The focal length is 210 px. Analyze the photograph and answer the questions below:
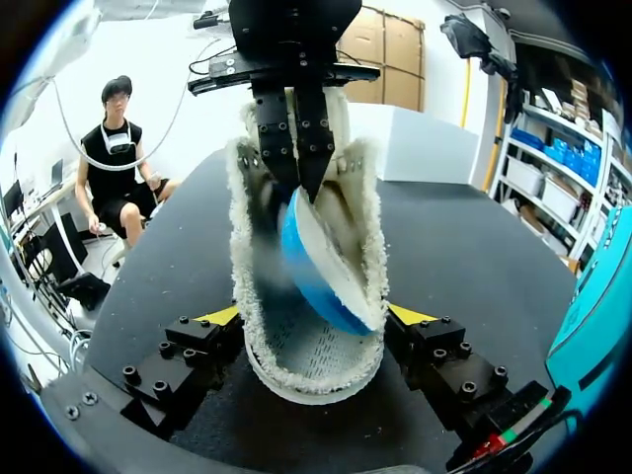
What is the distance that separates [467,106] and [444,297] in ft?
4.86

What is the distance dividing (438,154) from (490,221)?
179 mm

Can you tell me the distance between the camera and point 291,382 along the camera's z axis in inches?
2.79

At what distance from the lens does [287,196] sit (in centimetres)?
13.1

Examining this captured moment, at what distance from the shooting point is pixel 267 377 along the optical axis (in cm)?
7.3

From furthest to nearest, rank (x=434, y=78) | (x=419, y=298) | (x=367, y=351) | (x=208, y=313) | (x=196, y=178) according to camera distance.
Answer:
(x=434, y=78) > (x=196, y=178) > (x=419, y=298) > (x=208, y=313) > (x=367, y=351)

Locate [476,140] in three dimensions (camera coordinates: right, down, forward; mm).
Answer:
(393, -233, 366)

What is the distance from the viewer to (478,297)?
14.2cm

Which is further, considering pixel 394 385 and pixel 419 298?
pixel 419 298

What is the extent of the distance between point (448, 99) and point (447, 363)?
1697 millimetres

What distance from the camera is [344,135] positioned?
140mm

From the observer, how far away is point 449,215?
27.0cm

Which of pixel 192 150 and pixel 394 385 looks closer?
pixel 394 385

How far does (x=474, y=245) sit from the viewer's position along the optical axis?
8.26 inches

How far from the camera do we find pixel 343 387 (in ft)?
0.23

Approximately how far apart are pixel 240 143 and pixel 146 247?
172mm

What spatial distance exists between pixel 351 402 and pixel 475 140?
0.56m

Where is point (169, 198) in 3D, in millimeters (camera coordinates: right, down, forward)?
(-244, -59, 277)

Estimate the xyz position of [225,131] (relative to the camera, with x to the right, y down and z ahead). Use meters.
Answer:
(-0.655, -0.732, 1.253)

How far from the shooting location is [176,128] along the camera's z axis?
1.13 meters

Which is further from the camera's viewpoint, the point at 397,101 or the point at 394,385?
the point at 397,101

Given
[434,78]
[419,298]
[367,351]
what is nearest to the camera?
[367,351]

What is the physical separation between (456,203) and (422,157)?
0.382ft
